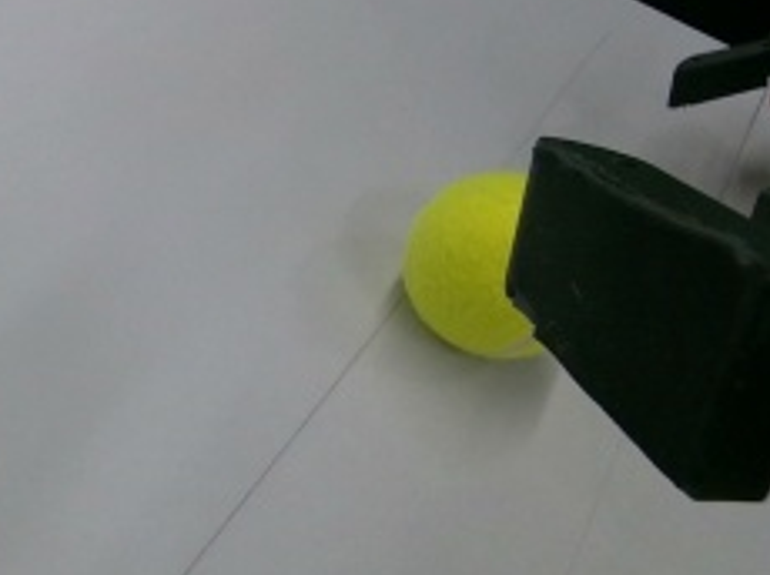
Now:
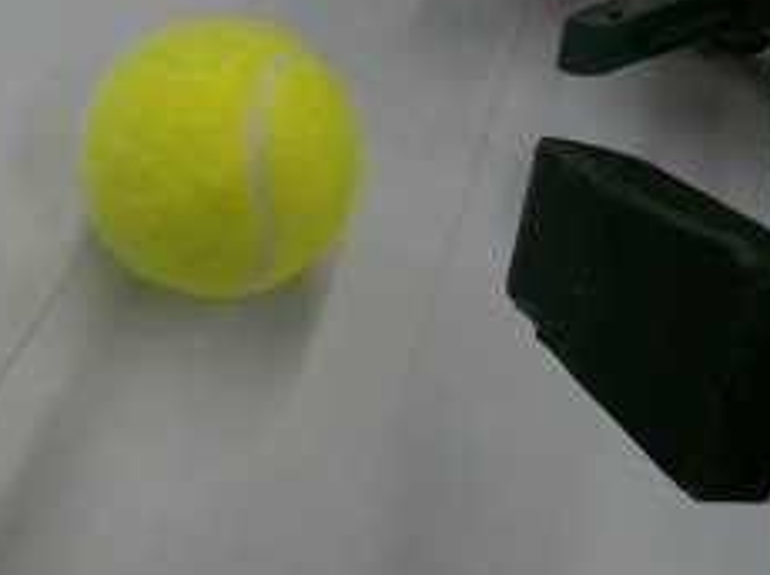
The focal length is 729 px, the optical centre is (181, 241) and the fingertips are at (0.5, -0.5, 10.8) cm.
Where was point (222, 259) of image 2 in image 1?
[507, 327]
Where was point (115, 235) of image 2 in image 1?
[430, 303]
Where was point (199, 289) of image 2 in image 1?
[480, 350]
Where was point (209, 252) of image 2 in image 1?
[500, 320]
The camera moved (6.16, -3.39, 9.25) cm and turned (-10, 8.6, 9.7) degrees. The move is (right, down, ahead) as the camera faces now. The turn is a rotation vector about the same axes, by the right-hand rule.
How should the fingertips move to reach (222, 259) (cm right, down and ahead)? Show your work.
Same point in image 1: (507, 327)
Lens distortion: small
With the camera's turn undone = (507, 327) rotated by (10, -8.6, -9.7) degrees = (382, 154)
Parallax in x = 382 - 222 = 160 px
Pixels from centre = 382 - 181 = 201 px
Depth = (focal length × move right - pixels from centre × move ahead) / parallax = (729 × 6.16 - 201 × 9.25) / 160 = (4490.64 - 1859.25) / 160 = 2631.39 / 160 = 16.4 cm
Right of the camera = (x - centre x) × depth / focal length = (222 - 181) × 16.4 / 729 = 0.9 cm
Down from the camera = (y - centre y) × depth / focal length = (259 - 241) × 16.4 / 729 = 0.4 cm
From the fingertips = (right, down, depth) - fingertips = (0.9, 0.4, 16.4) - (0.5, -0.5, 10.8) = (0.4, 0.9, 5.6) cm
Between the fingers? no
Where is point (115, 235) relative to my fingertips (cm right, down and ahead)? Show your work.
Same point in image 1: (430, 303)
Lens distortion: small
With the camera's turn undone = (430, 303) rotated by (10, -8.6, -9.7) degrees = (310, 143)
Parallax in x = 310 - 115 = 195 px
Pixels from centre = 310 - 181 = 129 px
Depth = (focal length × move right - pixels from centre × move ahead) / parallax = (729 × 6.16 - 129 × 9.25) / 195 = (4490.64 - 1193.25) / 195 = 3297.39 / 195 = 16.9 cm
Right of the camera = (x - centre x) × depth / focal length = (115 - 181) × 16.9 / 729 = -1.5 cm
Down from the camera = (y - centre y) × depth / focal length = (235 - 241) × 16.9 / 729 = -0.1 cm
From the fingertips = (right, down, depth) - fingertips = (-1.5, -0.1, 16.9) - (0.5, -0.5, 10.8) = (-2.0, 0.4, 6.1) cm
Between the fingers? no
